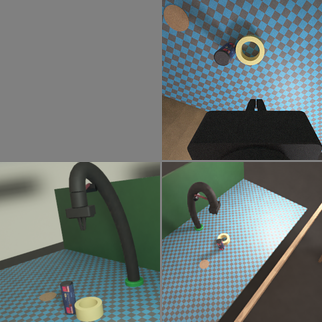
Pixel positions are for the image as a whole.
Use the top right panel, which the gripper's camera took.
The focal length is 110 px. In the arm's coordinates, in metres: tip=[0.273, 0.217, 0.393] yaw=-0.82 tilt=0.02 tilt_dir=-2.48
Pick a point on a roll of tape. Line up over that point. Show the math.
Roll of tape: pixel (246, 58)
Spot straight below the gripper: (256, 47)
Error right in the picture ~ -0.042 m
Error up in the picture ~ -0.040 m
Picture right, in the arm's axes = (cos(yaw), sin(yaw)) = (cos(-0.82), sin(-0.82)) = (0.682, -0.731)
Picture up, in the arm's axes = (-sin(yaw), cos(yaw)) = (0.731, 0.682)
Move = error right * picture right + error up * picture up = -0.042 * (0.682, -0.731) + (-0.040) * (0.731, 0.682) = (-0.058, 0.003) m
Goal = tip + move = (0.273, 0.217) + (-0.058, 0.003) = (0.215, 0.220) m
Distance to move = sqrt((-0.058)**2 + 0.003**2) = 0.058 m
Lined up already (within 0.02 m)? 0.058 >= 0.02, so no
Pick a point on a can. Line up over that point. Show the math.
Can: pixel (225, 54)
Spot straight below the gripper: (256, 47)
Error right in the picture ~ -0.098 m
Error up in the picture ~ 0.007 m (as if seen from straight overhead; perspective puts the point's pixel below the landing spot)
Picture right, in the arm's axes = (cos(yaw), sin(yaw)) = (cos(-0.82), sin(-0.82)) = (0.682, -0.731)
Picture up, in the arm's axes = (-sin(yaw), cos(yaw)) = (0.731, 0.682)
Move = error right * picture right + error up * picture up = -0.098 * (0.682, -0.731) + 0.007 * (0.731, 0.682) = (-0.062, 0.076) m
Goal = tip + move = (0.273, 0.217) + (-0.062, 0.076) = (0.211, 0.293) m
Distance to move = sqrt((-0.062)**2 + 0.076**2) = 0.098 m
Lined up already (within 0.02 m)? 0.098 >= 0.02, so no
